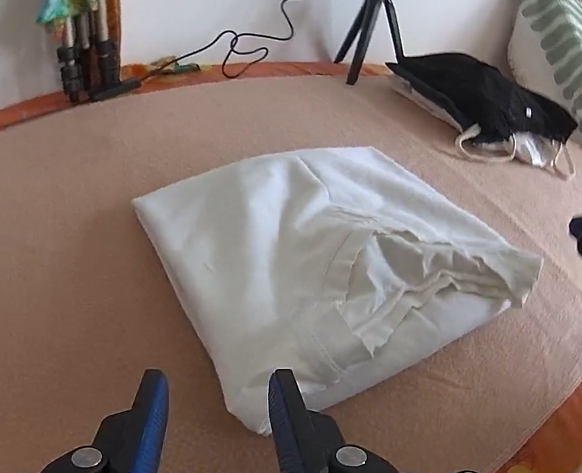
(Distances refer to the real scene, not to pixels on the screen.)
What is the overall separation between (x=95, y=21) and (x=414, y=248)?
435 millimetres

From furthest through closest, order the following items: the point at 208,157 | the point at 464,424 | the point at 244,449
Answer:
1. the point at 208,157
2. the point at 464,424
3. the point at 244,449

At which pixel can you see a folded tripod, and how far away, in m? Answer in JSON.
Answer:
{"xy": [108, 64], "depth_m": 0.435}

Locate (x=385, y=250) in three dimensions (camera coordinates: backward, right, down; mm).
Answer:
(-226, 54, 7)

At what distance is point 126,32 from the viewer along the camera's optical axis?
0.476 metres

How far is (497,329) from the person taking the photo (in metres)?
0.241

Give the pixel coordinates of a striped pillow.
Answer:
(573, 46)

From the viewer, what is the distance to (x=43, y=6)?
13.15 inches

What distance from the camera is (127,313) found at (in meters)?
0.214

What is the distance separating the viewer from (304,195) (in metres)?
0.263

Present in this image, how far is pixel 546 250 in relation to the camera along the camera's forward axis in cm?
32.7

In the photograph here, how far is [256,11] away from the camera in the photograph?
1.818ft

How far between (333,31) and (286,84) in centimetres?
21.0

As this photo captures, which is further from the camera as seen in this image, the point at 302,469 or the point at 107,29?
the point at 107,29

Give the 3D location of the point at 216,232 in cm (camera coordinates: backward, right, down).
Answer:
(-23.5, -4.4, -0.2)

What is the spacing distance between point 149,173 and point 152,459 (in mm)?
284

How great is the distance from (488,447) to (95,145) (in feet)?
1.316

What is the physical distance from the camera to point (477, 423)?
18.7cm

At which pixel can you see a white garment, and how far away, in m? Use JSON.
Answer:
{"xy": [312, 262], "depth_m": 0.220}

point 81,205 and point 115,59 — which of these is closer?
point 81,205
